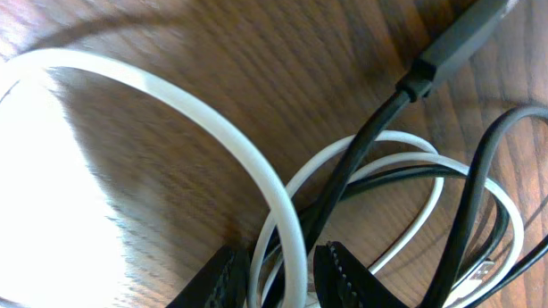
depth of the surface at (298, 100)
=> Roughly 80 mm.
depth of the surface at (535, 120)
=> Roughly 119 mm.
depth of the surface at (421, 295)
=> Roughly 154 mm.
